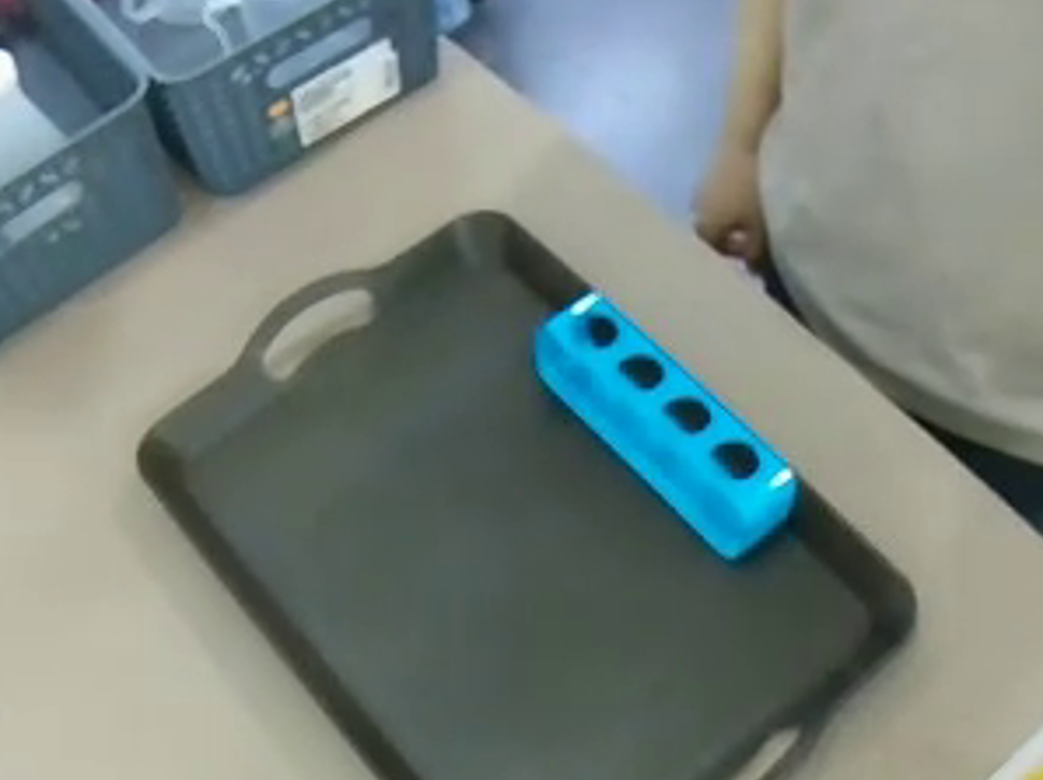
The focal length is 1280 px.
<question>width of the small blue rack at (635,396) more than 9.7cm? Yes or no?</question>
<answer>No</answer>
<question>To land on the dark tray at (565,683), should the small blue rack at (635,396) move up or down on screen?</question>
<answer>down</answer>
